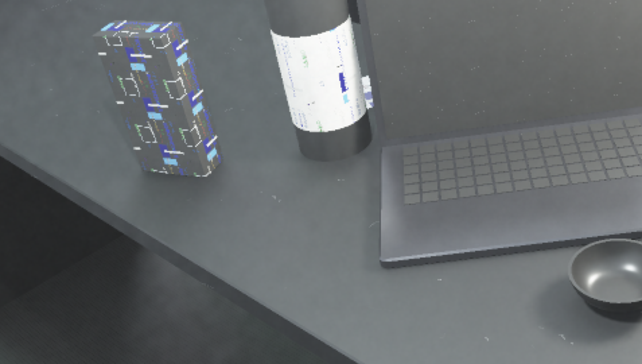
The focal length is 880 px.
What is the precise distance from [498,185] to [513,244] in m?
0.099

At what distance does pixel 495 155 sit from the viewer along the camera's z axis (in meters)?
0.938

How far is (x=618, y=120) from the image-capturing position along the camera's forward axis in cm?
95.2

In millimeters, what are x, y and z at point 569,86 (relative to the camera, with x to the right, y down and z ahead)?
(274, -105, 952)

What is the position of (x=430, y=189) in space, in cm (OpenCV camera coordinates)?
(11.3, 0.8, 90.9)

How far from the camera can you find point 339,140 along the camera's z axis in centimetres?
100.5

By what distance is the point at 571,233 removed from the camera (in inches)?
31.62

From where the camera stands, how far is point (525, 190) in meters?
0.875

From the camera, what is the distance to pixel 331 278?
0.839 m

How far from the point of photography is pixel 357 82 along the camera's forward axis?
3.254ft

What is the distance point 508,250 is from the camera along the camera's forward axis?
2.660ft
